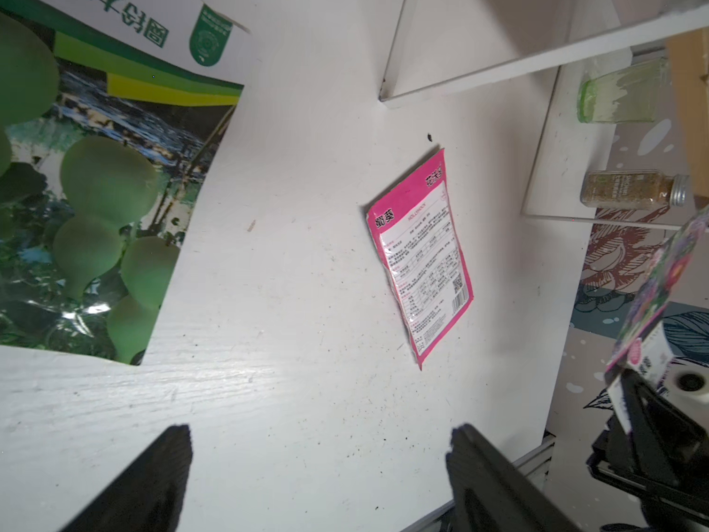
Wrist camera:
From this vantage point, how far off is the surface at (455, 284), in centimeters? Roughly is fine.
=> The camera is 35 cm from the surface at (455, 284).
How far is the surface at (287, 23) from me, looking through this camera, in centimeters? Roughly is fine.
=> It's roughly 18 cm from the lens.
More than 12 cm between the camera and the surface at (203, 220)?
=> Yes
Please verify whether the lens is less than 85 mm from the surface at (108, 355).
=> No
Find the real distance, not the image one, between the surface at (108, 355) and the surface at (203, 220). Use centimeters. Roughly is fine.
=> Close to 8 cm.
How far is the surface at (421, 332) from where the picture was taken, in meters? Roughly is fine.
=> The depth is 0.33 m.
